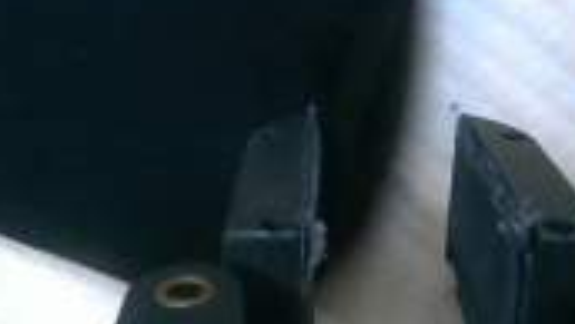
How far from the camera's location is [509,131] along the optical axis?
92mm

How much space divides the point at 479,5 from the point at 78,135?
74 mm

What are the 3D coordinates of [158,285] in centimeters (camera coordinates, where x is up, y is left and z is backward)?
(-1.2, 1.3, -7.4)

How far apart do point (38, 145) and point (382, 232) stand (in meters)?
0.058

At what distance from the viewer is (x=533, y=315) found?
0.236ft

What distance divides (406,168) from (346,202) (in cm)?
1.1

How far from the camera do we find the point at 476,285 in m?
0.084

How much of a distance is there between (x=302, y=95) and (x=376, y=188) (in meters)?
0.019

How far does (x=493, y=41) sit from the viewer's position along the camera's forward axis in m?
0.128

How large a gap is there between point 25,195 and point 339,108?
0.051 meters

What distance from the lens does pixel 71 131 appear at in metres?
0.118

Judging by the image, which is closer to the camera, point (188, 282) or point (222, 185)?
point (188, 282)

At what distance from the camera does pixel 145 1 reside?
124mm

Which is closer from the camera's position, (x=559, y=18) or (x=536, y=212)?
(x=536, y=212)

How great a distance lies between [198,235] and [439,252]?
4.0 cm

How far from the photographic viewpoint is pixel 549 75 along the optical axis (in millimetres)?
124

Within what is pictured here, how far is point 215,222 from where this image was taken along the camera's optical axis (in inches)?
4.14

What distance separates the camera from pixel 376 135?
113 mm

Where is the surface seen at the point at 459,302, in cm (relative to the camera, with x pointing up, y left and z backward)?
(-2.1, -2.5, -10.6)

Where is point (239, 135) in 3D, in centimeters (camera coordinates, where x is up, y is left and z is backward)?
(0.4, 0.7, -11.0)
